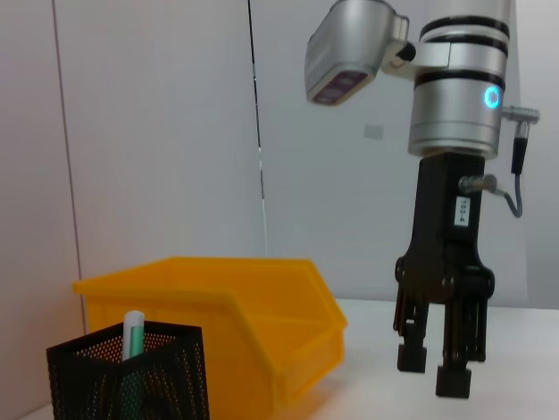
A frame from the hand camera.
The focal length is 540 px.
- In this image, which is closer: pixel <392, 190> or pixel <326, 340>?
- pixel <326, 340>
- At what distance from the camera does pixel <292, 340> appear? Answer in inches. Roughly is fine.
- 21 in
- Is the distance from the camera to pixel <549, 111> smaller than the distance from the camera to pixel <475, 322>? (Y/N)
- N
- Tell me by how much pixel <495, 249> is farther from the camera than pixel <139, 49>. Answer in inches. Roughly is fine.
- 4 in
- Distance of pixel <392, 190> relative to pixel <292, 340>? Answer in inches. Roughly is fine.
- 14 in
